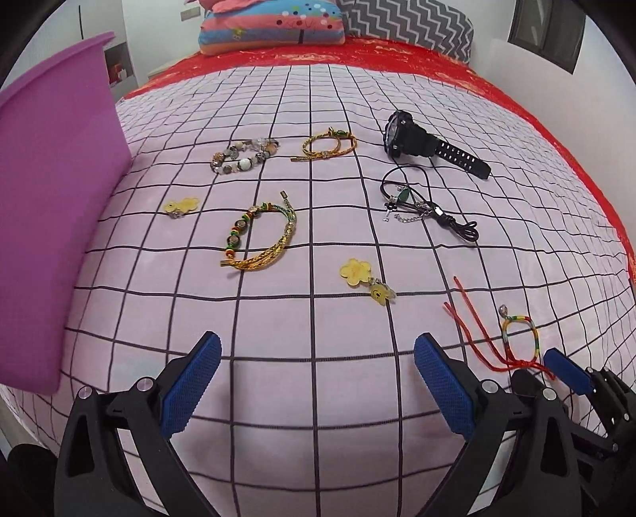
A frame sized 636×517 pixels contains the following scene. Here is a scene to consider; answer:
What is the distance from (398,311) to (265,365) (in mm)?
87

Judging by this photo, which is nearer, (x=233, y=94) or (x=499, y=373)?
(x=499, y=373)

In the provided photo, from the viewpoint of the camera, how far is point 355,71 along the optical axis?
455 mm

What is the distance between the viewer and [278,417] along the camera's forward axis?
11.3cm

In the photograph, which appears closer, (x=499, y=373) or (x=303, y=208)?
(x=499, y=373)

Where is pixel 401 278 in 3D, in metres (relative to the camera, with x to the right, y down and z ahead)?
(0.056, 0.009, 0.160)

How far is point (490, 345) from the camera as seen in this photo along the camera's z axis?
0.13 meters

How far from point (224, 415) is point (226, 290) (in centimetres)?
8.0

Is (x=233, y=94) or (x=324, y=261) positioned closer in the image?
(x=324, y=261)

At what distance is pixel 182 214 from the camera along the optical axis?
185 millimetres

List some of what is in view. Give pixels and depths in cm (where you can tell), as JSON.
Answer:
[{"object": "black watch", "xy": [429, 144], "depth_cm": 21.6}, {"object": "bead bracelet", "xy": [242, 155]}, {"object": "purple bin", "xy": [52, 198]}, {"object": "red sheet", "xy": [548, 134]}, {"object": "zigzag pillow", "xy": [409, 24]}, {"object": "black cord necklace", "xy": [421, 203]}]

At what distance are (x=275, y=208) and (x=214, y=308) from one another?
0.09 metres

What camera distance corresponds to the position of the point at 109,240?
16.4cm

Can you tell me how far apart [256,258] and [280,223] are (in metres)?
0.04

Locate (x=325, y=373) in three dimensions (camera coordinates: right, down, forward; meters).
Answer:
(0.004, 0.060, 0.127)

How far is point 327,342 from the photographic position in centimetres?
13.6

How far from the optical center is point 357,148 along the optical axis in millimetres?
245

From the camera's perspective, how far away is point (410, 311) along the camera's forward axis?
0.481ft
